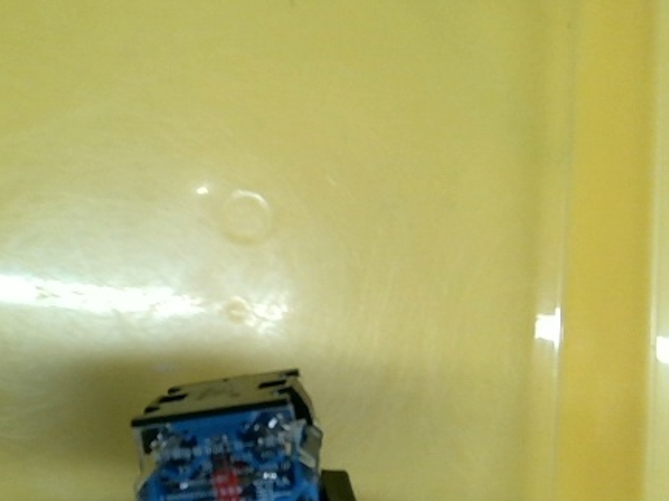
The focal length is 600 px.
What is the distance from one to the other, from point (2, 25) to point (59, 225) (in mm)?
62

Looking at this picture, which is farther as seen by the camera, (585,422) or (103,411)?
(585,422)

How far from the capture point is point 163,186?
177 millimetres

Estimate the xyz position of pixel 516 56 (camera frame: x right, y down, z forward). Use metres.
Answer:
(0.062, -0.067, 0.216)

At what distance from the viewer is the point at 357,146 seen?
0.196 m

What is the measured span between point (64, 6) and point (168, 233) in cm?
7.5

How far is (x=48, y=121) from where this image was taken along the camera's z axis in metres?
0.171

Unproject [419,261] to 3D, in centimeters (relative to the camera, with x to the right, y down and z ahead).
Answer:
(2.7, 0.4, 19.5)

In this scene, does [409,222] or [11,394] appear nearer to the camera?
[11,394]

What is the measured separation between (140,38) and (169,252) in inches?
2.61

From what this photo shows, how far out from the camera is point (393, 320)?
7.47 inches

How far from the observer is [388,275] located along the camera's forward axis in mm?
192

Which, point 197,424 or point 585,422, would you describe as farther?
point 585,422

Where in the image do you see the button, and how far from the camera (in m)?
(225, 481), 0.117 m

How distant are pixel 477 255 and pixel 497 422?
0.055 m

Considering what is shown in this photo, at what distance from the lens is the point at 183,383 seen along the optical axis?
0.169 meters

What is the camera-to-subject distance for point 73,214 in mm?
169

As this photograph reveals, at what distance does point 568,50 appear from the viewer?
0.723ft

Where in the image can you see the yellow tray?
(259, 148)
